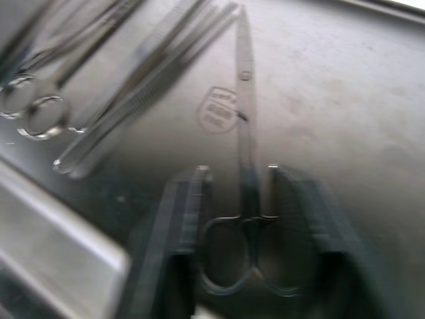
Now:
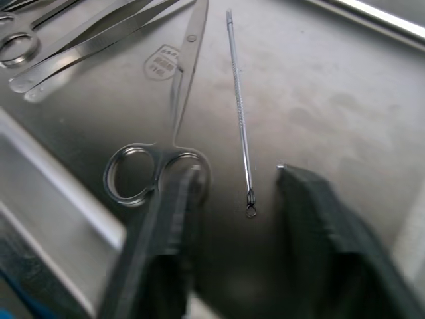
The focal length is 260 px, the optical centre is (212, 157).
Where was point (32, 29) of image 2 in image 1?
[58, 89]
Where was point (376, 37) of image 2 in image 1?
out of view
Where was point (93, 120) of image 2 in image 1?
[157, 194]
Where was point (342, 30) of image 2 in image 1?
[419, 40]
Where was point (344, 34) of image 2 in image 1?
[423, 44]
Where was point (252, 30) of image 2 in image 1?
[310, 53]
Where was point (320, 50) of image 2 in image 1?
[397, 68]
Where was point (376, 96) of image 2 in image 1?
out of view
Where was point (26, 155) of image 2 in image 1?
[92, 249]
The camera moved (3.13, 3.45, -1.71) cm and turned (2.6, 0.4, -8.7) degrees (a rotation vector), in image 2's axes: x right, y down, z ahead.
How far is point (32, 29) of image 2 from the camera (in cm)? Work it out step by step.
In image 1: (58, 89)
Lens distortion: small
With the camera's turn undone = (58, 89) rotated by (-2.6, -0.4, 8.7) degrees = (69, 79)
Parallax in y = 79 - 29 = 50 px
Pixels from centre = 79 - 157 = -78 px
Depth = (focal length * move down - pixels from centre * move ahead) / parallax = (260 * 3.45 - (-78) * (-1.71)) / 50 = (897 - 133.38) / 50 = 763.62 / 50 = 15.3 cm
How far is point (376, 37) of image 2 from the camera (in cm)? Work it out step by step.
In image 1: out of view, so can't triangulate
Estimated depth ≈ 13.2 cm
